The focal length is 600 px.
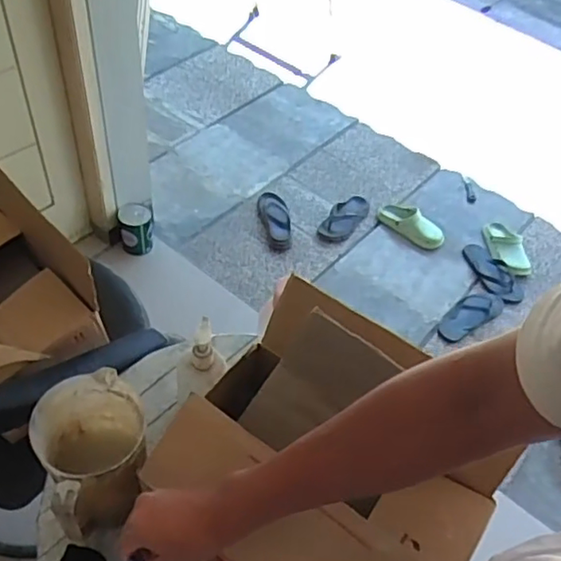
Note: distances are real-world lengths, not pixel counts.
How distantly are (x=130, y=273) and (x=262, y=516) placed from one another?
5.132 ft

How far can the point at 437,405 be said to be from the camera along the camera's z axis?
0.459 m

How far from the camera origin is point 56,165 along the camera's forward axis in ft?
5.798

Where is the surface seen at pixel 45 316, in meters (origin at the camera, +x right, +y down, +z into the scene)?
(-0.408, 0.063, 1.035)

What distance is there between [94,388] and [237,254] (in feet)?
4.495

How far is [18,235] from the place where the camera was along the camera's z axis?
1.124 m

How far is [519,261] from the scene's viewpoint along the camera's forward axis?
2.185 metres

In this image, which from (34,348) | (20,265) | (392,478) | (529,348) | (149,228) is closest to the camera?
(529,348)

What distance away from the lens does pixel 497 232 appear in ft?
7.523

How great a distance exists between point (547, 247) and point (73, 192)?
1.684 metres

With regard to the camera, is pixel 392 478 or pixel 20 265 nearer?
pixel 392 478

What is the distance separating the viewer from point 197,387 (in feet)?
2.769

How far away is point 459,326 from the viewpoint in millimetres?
1973

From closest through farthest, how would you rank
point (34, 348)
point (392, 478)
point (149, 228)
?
point (392, 478) < point (34, 348) < point (149, 228)

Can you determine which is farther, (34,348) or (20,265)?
(20,265)

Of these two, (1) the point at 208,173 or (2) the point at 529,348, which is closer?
(2) the point at 529,348

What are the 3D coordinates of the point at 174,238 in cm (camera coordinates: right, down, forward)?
(-37.3, -14.7, 211.7)

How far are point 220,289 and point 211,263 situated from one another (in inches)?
4.66

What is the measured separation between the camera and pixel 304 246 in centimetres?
215.7

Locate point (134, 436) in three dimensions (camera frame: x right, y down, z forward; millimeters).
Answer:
(-209, 223, 847)

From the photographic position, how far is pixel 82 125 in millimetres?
1792

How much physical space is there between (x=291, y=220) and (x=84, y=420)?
1.541 metres

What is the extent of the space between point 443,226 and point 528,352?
2001 millimetres
